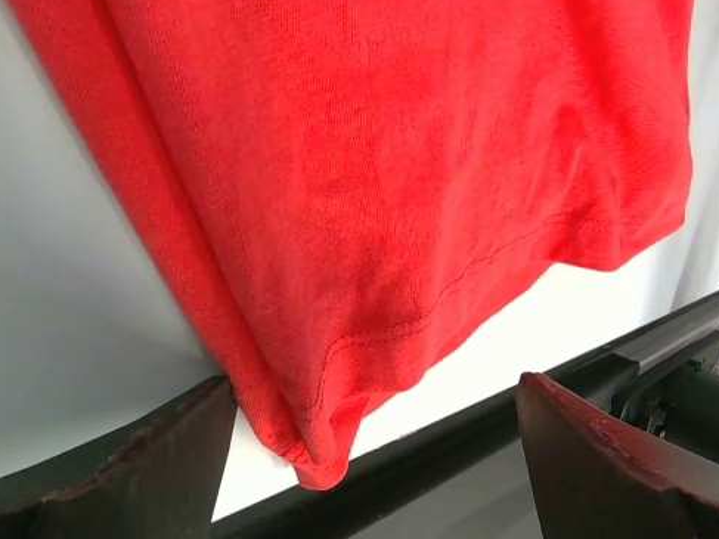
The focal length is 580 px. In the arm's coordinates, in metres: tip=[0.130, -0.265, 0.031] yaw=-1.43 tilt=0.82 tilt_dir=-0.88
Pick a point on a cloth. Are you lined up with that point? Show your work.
Cloth: at (350, 152)
Spot straight below the gripper: (330, 357)
Gap right in the image ~ 0.012 m
Gap up in the image ~ 0.053 m
Image right, in the arm's axes = (cos(yaw), sin(yaw)) = (cos(-1.43), sin(-1.43)) = (0.140, -0.990)
Image up, in the arm's axes = (-sin(yaw), cos(yaw)) = (0.990, 0.140)
Move = gap right * image right + gap up * image up = 0.012 * (0.140, -0.990) + 0.053 * (0.990, 0.140) = (0.054, -0.004) m
New position = tip + move = (0.130, -0.265) + (0.054, -0.004) = (0.184, -0.269) m
Distance to move = sqrt(0.054**2 + (-0.004)**2) = 0.054 m
Lined up (within 0.02 m)? 0.054 >= 0.02, so no
